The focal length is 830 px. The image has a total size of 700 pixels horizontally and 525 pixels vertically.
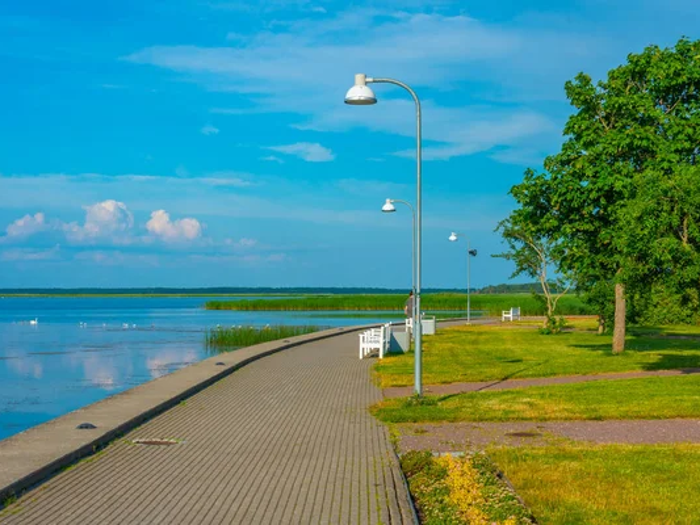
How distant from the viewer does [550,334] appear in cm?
4609

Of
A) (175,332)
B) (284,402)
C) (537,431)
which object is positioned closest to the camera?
(537,431)

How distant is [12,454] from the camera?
36.3ft

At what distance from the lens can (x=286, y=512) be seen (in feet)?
27.9

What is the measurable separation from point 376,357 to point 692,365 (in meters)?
11.0

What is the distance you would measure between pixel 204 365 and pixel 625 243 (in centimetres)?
1277

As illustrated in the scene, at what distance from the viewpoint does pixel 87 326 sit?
6889 centimetres

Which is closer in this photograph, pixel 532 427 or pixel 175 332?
pixel 532 427

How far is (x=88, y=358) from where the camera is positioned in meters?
36.5

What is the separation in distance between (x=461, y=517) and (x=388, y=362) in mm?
19649

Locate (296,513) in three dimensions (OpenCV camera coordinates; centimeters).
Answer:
(-55, 256, 844)

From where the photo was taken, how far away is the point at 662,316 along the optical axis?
50.2 m

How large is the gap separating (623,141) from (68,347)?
1193 inches

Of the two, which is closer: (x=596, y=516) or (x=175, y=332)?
(x=596, y=516)

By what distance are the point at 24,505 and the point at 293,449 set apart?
4.23 metres

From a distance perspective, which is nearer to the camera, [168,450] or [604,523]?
[604,523]

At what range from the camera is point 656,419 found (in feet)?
50.0

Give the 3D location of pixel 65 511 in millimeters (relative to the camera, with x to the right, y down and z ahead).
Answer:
(-2941, 2569, 8598)

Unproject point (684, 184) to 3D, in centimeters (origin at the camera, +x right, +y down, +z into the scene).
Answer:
(771, -180, 1900)

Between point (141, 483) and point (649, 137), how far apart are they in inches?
896

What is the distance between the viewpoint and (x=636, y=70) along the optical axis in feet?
96.9

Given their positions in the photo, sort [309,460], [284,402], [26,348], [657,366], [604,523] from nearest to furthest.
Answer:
[604,523]
[309,460]
[284,402]
[657,366]
[26,348]

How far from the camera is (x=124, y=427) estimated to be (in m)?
13.6
